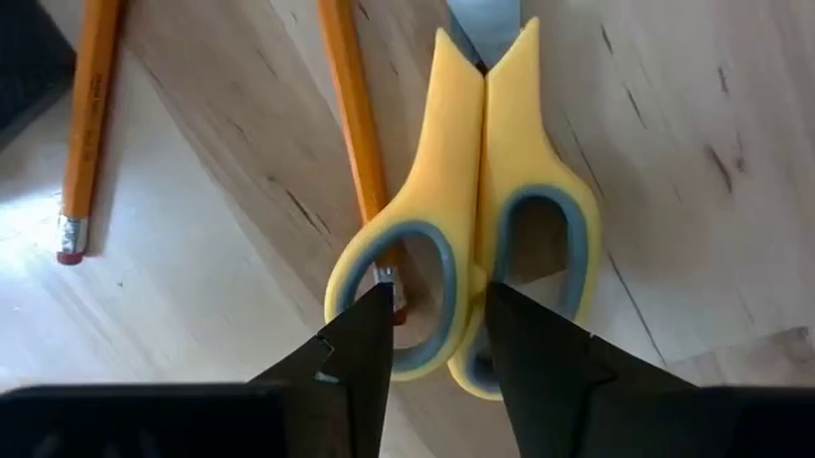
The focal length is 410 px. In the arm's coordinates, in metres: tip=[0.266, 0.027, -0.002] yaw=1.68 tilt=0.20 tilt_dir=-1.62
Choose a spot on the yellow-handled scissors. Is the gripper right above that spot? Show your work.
Yellow-handled scissors: at (474, 242)
Where the gripper would land: (448, 304)
Gap right in the image ≈ 0.006 m
Gap up in the image ≈ 0.017 m
Image right, in the arm's axes = (cos(yaw), sin(yaw)) = (cos(1.68), sin(1.68)) = (-0.109, 0.994)
Image up, in the arm's axes = (-sin(yaw), cos(yaw)) = (-0.994, -0.109)
Move = gap right · image right + gap up · image up = 0.006 · (-0.109, 0.994) + 0.017 · (-0.994, -0.109) = (-0.018, 0.004) m
Target = tip + move = (0.266, 0.027) + (-0.018, 0.004) = (0.248, 0.031) m
Length of the move = √((-0.018)² + 0.004²) = 0.018 m
Lined up (within 0.02 m)? 0.018 < 0.02, so yes
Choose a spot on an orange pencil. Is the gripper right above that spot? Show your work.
Orange pencil: at (359, 134)
Where the gripper would land: (448, 304)
Gap right in the image ≈ -0.024 m
Gap up in the image ≈ 0.044 m
Image right, in the arm's axes = (cos(yaw), sin(yaw)) = (cos(1.68), sin(1.68)) = (-0.109, 0.994)
Image up, in the arm's axes = (-sin(yaw), cos(yaw)) = (-0.994, -0.109)
Move = gap right · image right + gap up · image up = -0.024 · (-0.109, 0.994) + 0.044 · (-0.994, -0.109) = (-0.041, -0.029) m
Target = tip + move = (0.266, 0.027) + (-0.041, -0.029) = (0.225, -0.002) m
Length of the move = √((-0.041)² + (-0.029)²) = 0.050 m
Lined up (within 0.02 m)? 0.050 ≥ 0.02, so no
